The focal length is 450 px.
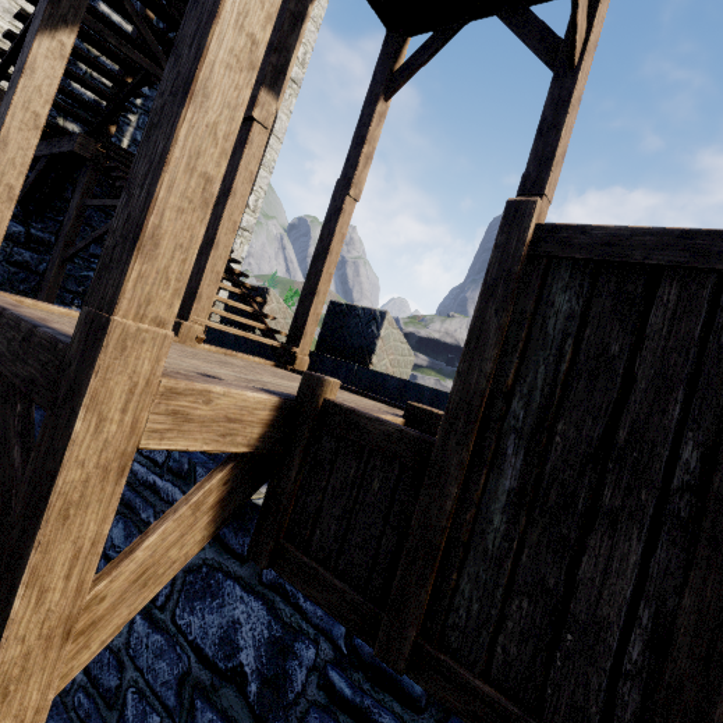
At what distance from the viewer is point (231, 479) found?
8.17 feet

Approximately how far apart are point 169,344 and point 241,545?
1.50m

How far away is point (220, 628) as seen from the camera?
2800mm

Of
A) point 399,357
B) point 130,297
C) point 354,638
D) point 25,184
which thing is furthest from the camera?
point 25,184

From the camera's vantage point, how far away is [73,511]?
1.82m

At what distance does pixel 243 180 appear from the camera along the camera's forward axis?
532 cm

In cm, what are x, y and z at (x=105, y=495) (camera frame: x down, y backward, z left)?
(55, -190, 106)

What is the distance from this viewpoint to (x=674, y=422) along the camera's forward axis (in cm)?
161

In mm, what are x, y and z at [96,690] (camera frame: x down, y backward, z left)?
(2393, -3409, 1933)

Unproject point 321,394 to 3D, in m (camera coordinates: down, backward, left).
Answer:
(0.18, -2.56, 0.23)

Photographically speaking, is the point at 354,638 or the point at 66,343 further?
the point at 354,638

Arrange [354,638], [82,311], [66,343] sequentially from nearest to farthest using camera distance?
1. [82,311]
2. [66,343]
3. [354,638]

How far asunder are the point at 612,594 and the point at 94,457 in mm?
2040

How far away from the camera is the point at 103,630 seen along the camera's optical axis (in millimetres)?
2124

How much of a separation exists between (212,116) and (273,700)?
2.91m

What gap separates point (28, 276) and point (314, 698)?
10.6m

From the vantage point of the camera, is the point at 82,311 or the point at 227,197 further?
the point at 227,197

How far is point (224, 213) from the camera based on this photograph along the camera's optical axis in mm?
5252

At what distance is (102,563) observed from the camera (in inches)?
146

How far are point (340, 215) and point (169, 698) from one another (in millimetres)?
5824

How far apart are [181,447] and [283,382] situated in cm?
209

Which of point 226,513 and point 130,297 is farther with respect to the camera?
point 226,513

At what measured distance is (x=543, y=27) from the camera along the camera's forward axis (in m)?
5.35
